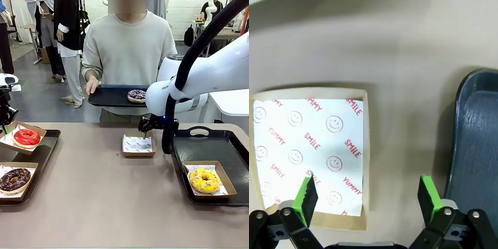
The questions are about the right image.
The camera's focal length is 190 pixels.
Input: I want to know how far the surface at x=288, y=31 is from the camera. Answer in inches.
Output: It's roughly 6.8in from the lens.
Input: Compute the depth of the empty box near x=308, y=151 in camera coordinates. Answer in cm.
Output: Somewhere near 19.5cm.
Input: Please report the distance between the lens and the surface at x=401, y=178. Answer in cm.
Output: 19.3cm from the camera.
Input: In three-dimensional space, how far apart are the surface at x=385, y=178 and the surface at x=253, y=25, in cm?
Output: About 23.9cm.
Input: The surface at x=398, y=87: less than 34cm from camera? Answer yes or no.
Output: yes
